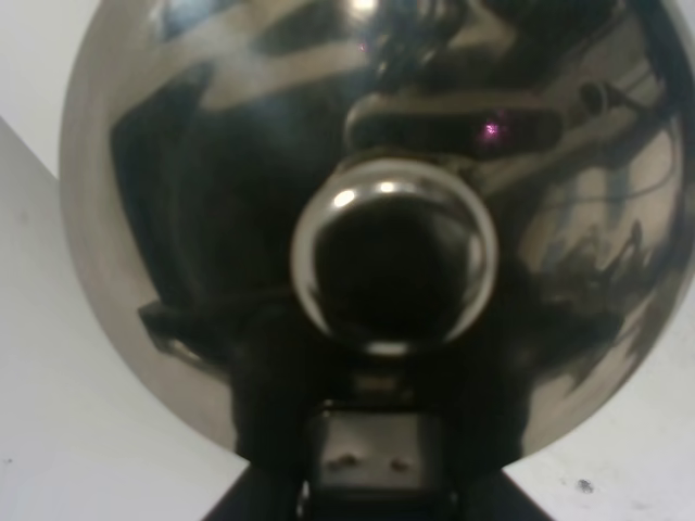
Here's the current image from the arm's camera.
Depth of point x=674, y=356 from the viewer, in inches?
The depth is 9.4 in.
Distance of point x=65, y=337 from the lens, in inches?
It's roughly 15.9 in from the lens.
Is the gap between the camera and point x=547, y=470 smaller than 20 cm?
no
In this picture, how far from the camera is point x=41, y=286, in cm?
39.7 cm or so.
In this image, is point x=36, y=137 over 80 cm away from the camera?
no
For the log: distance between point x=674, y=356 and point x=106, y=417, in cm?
They're about 32.6 cm apart.
